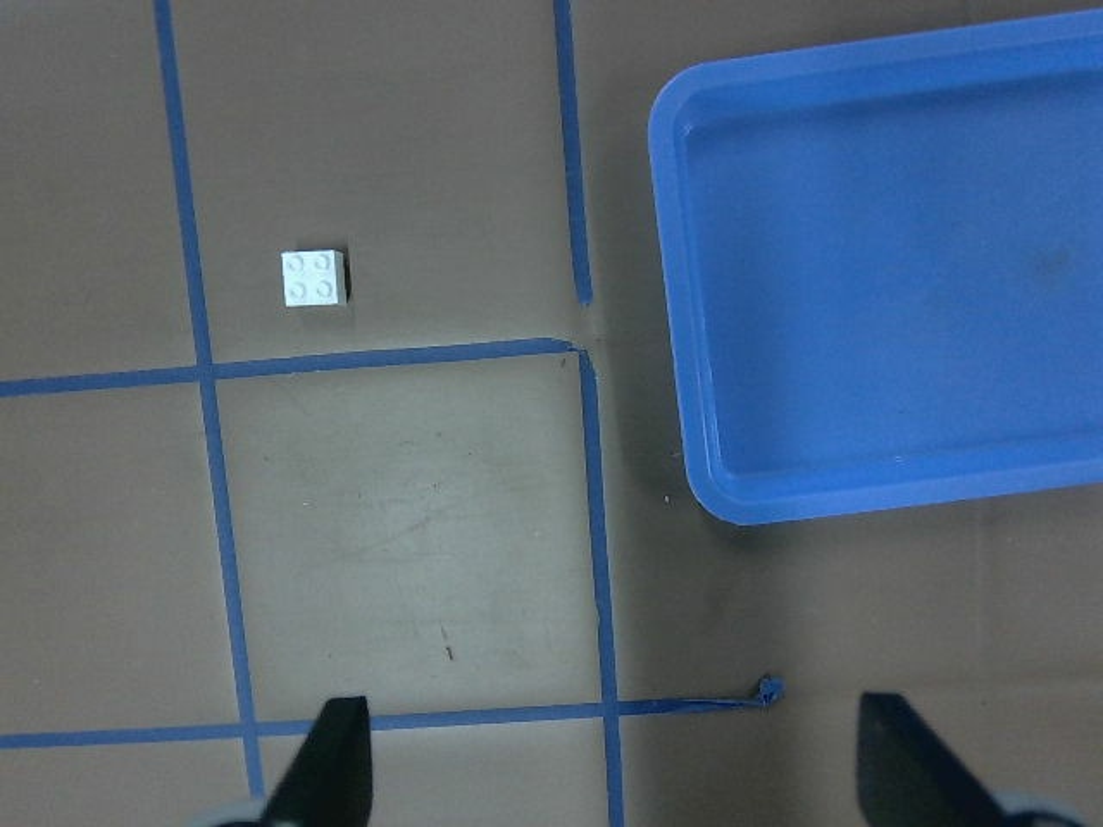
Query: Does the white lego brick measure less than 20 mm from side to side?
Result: no
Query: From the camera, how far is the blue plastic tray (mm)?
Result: around 484 mm
